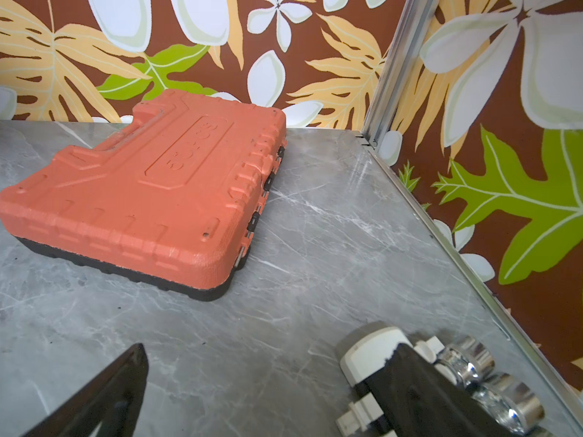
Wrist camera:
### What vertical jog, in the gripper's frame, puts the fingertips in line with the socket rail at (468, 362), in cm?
down 6.9 cm

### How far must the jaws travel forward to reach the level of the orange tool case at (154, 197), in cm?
12.3 cm

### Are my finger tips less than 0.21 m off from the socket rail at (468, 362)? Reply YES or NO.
YES

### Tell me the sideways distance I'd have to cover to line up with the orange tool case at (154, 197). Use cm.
left 9.4 cm

